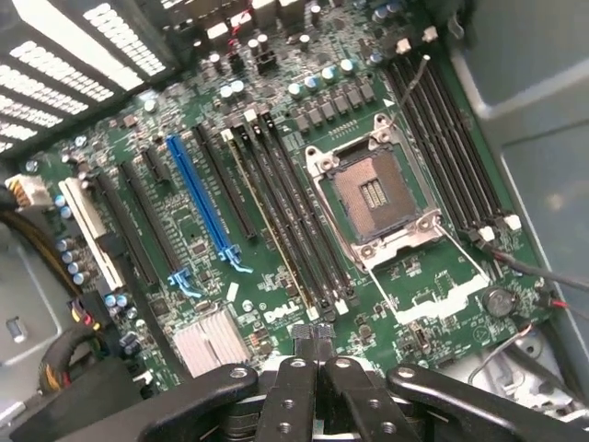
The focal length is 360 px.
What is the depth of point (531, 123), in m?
0.219
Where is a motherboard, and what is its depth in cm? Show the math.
Position in the image: (309, 179)
Edges: (97, 292), (479, 132)
Size in the image = sqrt((479 - 97)^2 + (292 - 132)^2) = 414 px
Real size ≈ 31.1 cm
Distance = focal length * real size / size in the image = 360 * 31.1 / 414 = 27.0 cm
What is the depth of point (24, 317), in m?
0.226
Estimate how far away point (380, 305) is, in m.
0.274
